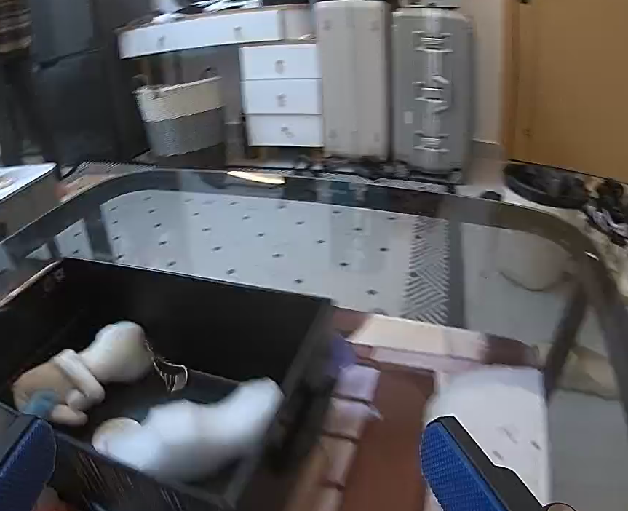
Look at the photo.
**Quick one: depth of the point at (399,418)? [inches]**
It's 9.4 inches away.

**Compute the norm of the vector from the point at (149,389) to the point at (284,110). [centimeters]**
They're about 182.1 centimeters apart.

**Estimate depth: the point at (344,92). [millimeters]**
Maybe 1799 millimeters.

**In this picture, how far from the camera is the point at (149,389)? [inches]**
I'd estimate 9.8 inches.

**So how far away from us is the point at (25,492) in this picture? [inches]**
Roughly 2.8 inches from the viewpoint.

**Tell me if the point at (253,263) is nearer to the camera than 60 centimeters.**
Yes.

